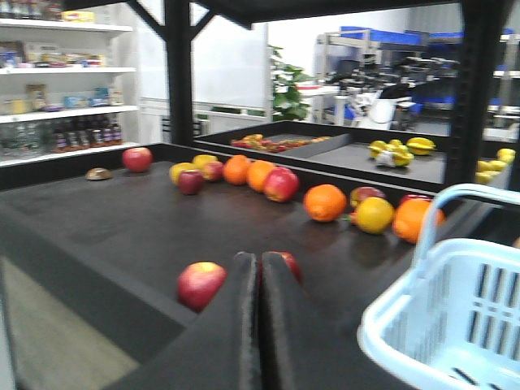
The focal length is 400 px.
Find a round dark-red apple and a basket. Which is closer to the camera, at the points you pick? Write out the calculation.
Round dark-red apple: pixel (138, 158), depth ≈ 139.2 cm
Basket: pixel (441, 329), depth ≈ 48.5 cm
Comparison: 48.5 < 139.2
Answer: basket
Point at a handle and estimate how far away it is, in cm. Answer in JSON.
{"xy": [459, 190], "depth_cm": 38.3}
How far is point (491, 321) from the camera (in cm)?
49.1
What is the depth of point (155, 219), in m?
0.98
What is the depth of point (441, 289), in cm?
46.4
